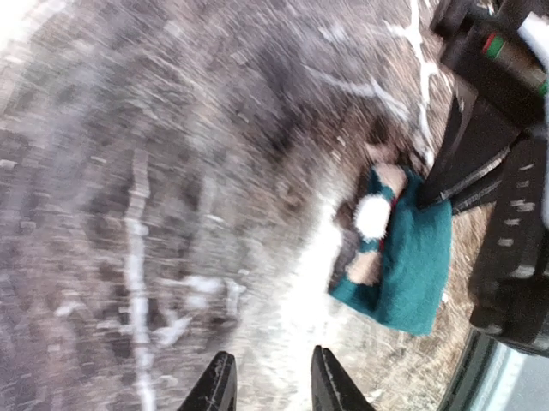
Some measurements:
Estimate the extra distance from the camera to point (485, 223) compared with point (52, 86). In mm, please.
Depth difference is 62 mm.
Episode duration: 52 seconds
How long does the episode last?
The episode lasts 52 seconds.
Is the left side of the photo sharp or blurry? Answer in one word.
Blurry
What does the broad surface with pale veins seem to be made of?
It seems to be made of marble or a marble-patterned material.
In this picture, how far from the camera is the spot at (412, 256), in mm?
I'd say 126 mm.
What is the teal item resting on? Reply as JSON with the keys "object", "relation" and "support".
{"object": "teal item", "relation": "on", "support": "marbled surface"}
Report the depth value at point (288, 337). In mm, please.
Roughly 140 mm from the viewpoint.
